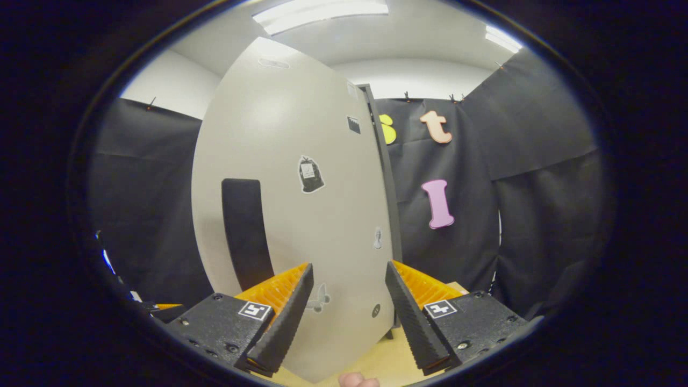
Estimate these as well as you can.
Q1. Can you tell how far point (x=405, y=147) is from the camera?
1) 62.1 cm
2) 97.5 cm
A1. 2

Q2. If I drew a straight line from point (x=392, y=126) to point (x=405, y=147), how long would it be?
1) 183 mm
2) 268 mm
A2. 1

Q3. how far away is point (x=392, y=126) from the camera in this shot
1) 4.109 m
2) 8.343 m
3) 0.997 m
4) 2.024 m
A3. 3

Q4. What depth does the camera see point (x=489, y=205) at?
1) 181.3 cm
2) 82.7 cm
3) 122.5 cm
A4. 2

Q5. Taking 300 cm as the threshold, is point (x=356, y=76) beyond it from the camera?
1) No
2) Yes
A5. 1

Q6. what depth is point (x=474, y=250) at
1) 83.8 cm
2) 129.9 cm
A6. 1

